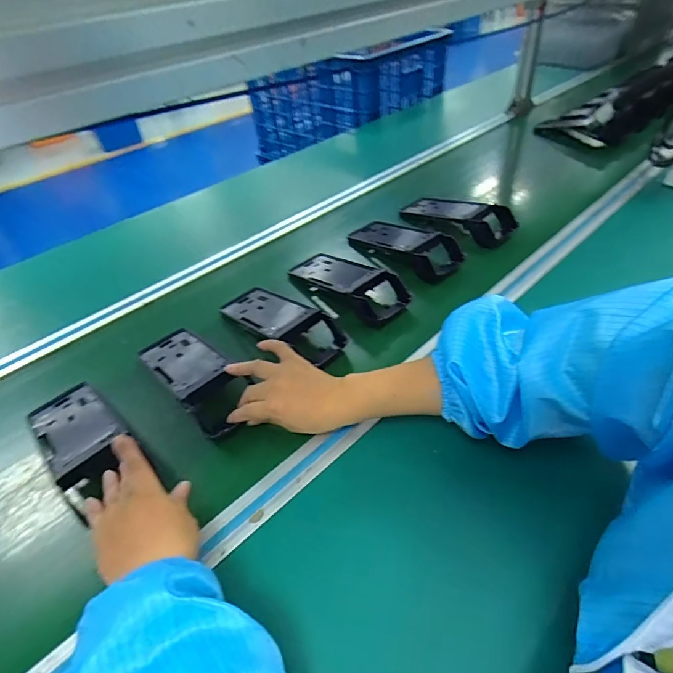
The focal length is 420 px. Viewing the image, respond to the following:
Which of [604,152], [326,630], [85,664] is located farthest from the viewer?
[604,152]

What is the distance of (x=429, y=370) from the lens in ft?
1.424

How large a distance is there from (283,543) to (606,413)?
307 mm

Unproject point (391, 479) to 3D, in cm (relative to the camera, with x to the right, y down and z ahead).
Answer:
(5.8, 15.2, 44.9)

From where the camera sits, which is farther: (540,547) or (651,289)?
(540,547)

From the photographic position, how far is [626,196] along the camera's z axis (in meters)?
0.773

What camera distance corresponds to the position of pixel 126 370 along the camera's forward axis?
2.138ft

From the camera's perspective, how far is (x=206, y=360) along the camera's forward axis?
56.5cm

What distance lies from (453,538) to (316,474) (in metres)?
0.149

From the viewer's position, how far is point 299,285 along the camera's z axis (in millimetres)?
694

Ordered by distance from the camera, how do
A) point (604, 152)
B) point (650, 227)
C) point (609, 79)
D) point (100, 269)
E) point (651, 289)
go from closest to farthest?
point (651, 289)
point (650, 227)
point (604, 152)
point (100, 269)
point (609, 79)

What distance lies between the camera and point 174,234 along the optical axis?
1.086 m

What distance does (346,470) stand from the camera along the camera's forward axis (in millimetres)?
456

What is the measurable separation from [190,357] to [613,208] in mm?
757

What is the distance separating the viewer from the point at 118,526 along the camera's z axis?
365 millimetres

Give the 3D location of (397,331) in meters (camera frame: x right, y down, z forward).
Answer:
(0.086, -0.008, 0.597)

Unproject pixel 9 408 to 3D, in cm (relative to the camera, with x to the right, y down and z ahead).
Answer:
(-47.1, 10.4, 61.9)

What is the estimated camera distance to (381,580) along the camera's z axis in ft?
1.253

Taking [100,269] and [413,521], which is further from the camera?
[100,269]

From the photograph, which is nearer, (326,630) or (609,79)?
(326,630)

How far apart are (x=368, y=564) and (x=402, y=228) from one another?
1.845ft

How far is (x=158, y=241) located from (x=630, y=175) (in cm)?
108.5

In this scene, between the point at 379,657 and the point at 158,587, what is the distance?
183 millimetres
